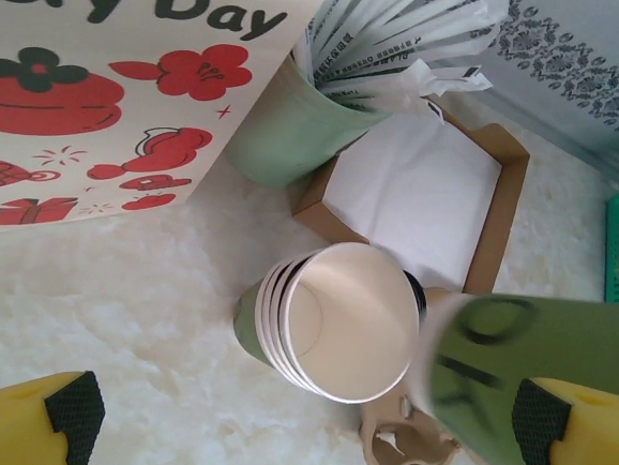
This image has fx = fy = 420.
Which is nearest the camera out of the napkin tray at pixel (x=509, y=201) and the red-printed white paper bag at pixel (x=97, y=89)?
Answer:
The red-printed white paper bag
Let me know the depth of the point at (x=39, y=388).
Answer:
Approx. 0.08m
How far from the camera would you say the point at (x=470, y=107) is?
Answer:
Approx. 0.55m
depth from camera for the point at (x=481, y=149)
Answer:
Approx. 0.51m
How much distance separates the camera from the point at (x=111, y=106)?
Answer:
Approx. 0.18m
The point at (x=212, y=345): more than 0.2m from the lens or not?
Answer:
Yes
